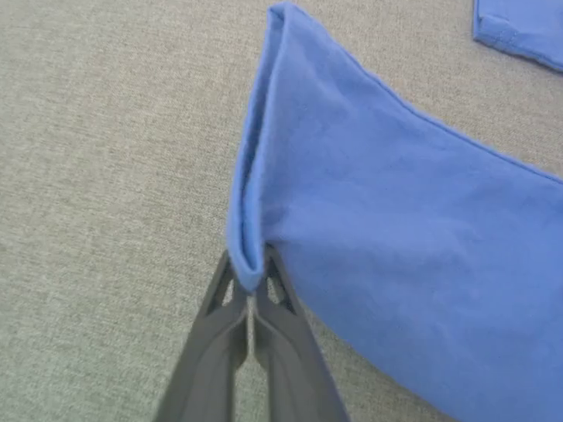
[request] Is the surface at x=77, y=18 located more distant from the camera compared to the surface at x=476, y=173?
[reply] yes
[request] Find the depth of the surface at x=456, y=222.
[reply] About 6.2 inches from the camera.
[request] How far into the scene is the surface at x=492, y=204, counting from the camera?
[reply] Looks like 6.4 inches.
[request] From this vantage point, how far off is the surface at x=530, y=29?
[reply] Roughly 8.9 inches from the viewpoint.
